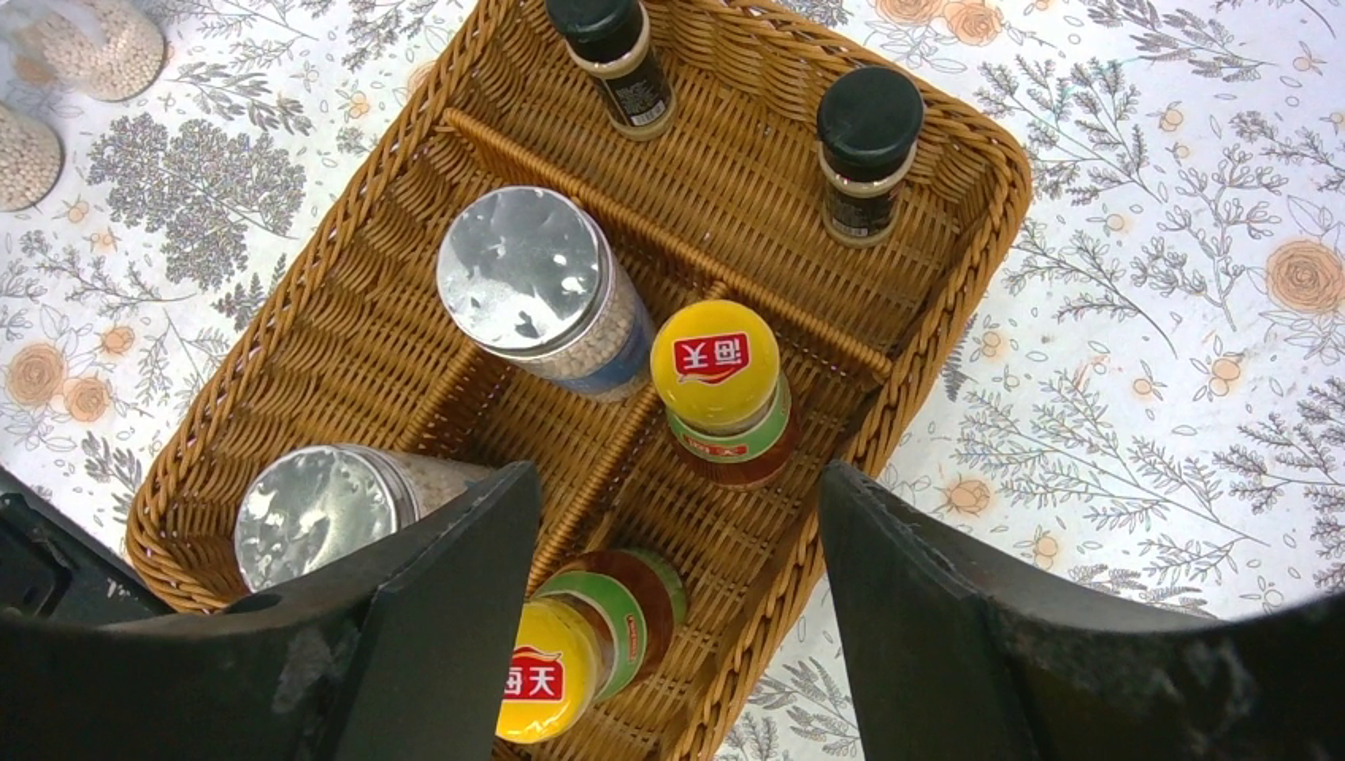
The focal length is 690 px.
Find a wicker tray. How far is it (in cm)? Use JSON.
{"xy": [352, 365], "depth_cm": 38.7}
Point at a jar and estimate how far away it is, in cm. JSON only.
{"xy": [540, 297], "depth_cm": 22.4}
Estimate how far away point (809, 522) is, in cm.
29.9
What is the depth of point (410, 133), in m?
0.348
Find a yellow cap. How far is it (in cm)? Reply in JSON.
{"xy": [716, 349], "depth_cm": 17.4}
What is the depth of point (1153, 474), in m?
0.344
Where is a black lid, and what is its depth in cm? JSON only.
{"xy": [871, 110], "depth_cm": 26.6}
